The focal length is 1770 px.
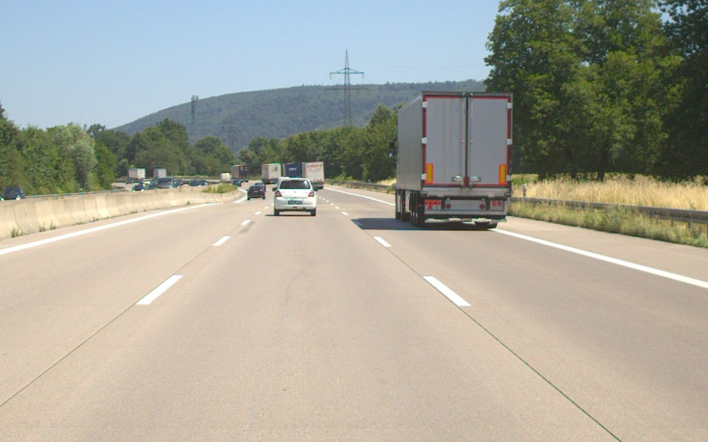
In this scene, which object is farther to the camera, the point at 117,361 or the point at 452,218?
the point at 452,218

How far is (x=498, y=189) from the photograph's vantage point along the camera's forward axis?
49.7m

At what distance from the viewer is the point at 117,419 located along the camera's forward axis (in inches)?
435

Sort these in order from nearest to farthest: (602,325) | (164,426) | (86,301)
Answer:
1. (164,426)
2. (602,325)
3. (86,301)

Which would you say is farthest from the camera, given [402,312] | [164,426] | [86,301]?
[86,301]

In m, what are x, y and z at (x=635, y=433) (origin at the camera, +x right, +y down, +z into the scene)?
(1.67, 1.25, 10.54)

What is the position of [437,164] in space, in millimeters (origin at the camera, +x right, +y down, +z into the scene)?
(2337, -1568, 49440)

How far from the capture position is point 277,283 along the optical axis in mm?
24730

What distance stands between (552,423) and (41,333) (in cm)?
722

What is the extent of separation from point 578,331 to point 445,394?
5351mm

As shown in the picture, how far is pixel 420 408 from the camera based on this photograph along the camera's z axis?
38.1ft

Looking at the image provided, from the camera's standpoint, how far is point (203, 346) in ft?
51.5

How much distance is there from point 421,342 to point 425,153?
110 ft

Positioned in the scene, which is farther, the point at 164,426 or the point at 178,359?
the point at 178,359

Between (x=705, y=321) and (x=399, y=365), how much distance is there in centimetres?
577

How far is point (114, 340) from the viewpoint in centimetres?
1609

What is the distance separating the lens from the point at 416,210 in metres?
60.2

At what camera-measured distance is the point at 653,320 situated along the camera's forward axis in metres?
19.0

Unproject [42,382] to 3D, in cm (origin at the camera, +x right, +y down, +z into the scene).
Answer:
(-225, 117, 1279)

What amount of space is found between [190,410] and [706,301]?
37.9ft

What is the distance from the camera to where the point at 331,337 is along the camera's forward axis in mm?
16473

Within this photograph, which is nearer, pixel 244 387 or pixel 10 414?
pixel 10 414

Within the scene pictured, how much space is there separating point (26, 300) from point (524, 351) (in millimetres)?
7564
